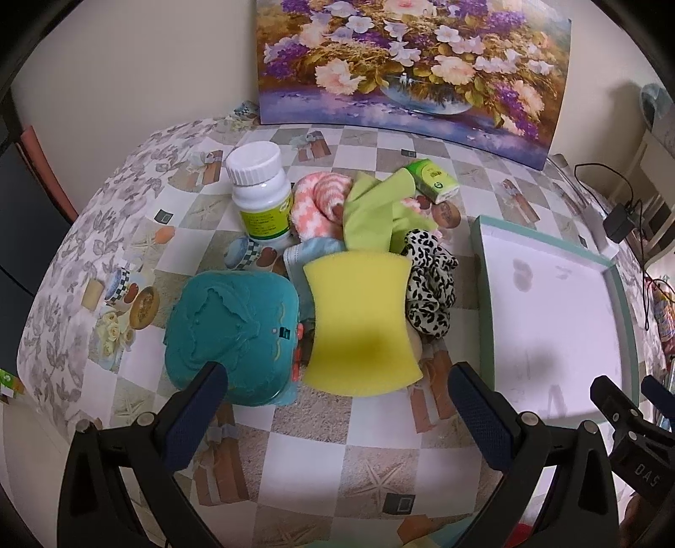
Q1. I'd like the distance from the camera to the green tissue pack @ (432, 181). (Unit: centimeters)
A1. 29.2

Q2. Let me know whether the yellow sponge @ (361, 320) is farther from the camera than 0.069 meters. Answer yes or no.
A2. yes

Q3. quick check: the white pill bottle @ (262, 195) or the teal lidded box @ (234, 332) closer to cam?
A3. teal lidded box

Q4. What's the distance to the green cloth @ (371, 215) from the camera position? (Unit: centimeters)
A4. 22.9

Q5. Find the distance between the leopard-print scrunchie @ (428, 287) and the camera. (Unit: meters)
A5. 0.203

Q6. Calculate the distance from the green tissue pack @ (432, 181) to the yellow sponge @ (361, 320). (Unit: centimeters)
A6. 22.9

